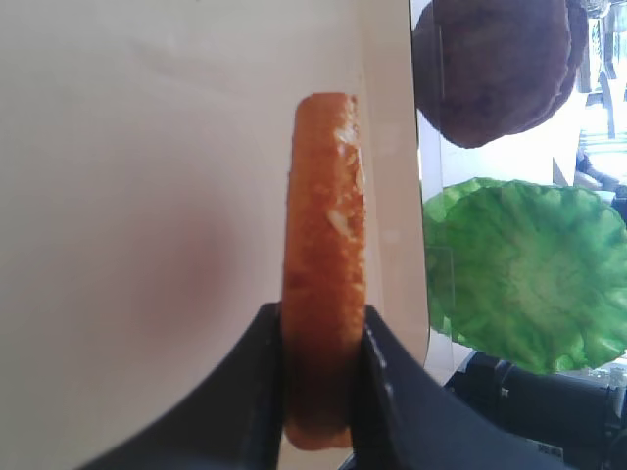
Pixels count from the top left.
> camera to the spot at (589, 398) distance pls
Looks like 0.427 m.
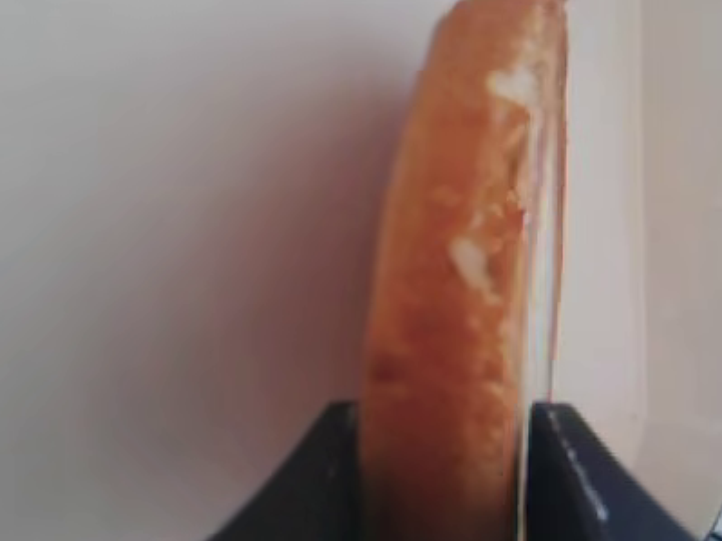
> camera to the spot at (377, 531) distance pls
Looks like 0.099 m.
